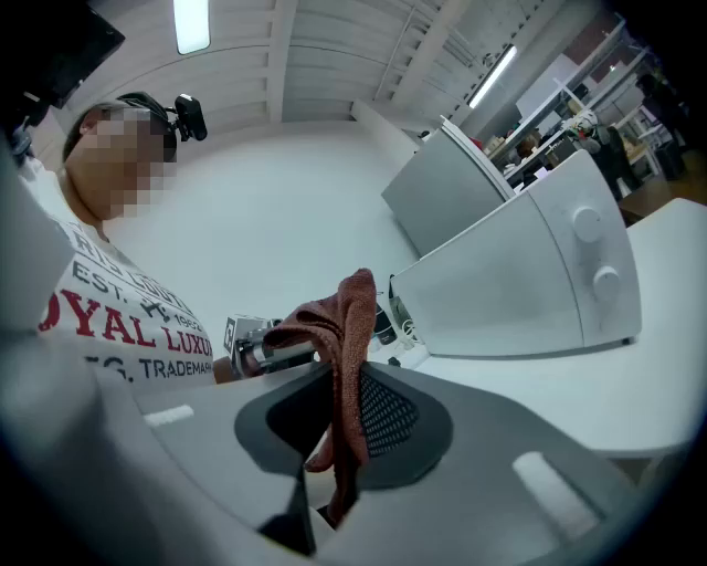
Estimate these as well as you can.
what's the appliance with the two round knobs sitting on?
it's sitting on a white table.
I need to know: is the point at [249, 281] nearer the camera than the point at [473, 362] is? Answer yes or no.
no
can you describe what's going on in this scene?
a gripper is holding a reddish-brown cloth near a white table with a white appliance on it. a person in a printed white shirt with a device strapped to their head stands on the left. behind them are a plain white wall, a white ceiling with lights, and cluttered shelves off to the right.
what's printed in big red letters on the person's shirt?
it looks like "royal luxu", partly cut off
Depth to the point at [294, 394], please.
66 millimetres
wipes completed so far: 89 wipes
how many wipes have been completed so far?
89 wipes
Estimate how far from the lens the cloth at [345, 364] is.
92 millimetres
